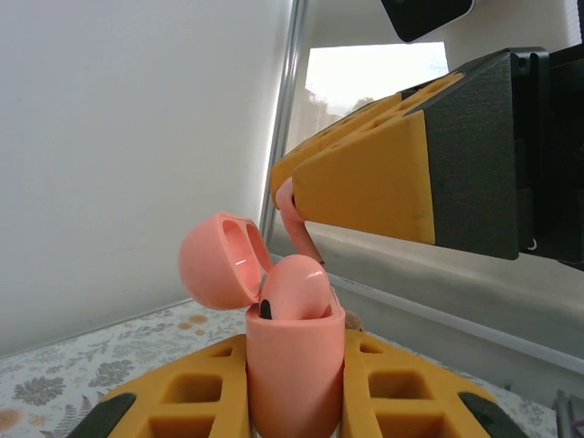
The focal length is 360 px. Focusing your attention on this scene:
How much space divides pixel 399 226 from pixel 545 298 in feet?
2.665

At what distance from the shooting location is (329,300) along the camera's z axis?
79mm

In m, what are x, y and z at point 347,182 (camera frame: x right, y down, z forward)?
(0.016, -0.010, 0.100)

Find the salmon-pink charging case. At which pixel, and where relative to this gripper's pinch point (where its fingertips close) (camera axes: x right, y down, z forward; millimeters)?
(294, 365), offset (-1, -8, -27)

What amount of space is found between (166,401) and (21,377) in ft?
1.949

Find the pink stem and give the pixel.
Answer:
[299,239]

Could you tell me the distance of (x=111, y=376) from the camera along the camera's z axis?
537mm

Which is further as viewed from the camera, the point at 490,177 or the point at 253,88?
the point at 253,88

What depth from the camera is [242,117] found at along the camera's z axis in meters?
0.899

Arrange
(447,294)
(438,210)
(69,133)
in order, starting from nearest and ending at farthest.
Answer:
1. (438,210)
2. (69,133)
3. (447,294)

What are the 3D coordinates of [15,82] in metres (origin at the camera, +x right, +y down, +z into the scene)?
(-0.399, -0.200, 0.521)

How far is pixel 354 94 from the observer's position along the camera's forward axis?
90.5cm

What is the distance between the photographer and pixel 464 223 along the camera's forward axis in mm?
99

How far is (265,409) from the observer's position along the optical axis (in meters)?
0.070

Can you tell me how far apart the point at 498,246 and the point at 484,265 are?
77.8cm

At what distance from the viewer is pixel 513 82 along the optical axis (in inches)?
4.46

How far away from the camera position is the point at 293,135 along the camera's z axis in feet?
3.310

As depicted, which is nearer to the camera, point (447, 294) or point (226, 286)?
point (226, 286)

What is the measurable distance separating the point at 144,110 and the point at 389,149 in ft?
2.284
